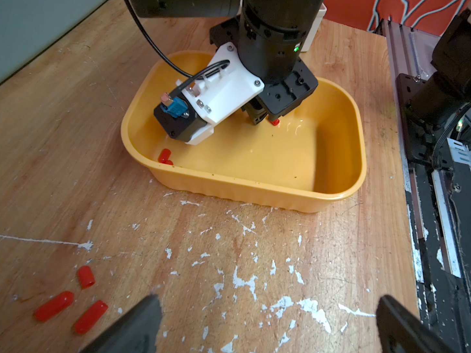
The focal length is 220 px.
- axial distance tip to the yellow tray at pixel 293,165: 20.7 centimeters.
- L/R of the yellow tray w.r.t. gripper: Right.
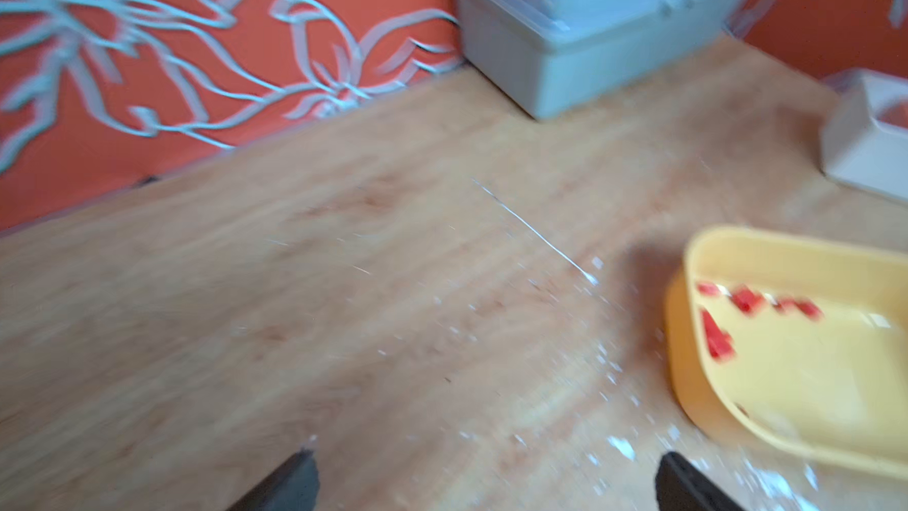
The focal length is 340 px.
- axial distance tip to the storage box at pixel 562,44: 35.9 centimeters.
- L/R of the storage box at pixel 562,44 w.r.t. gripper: Right.
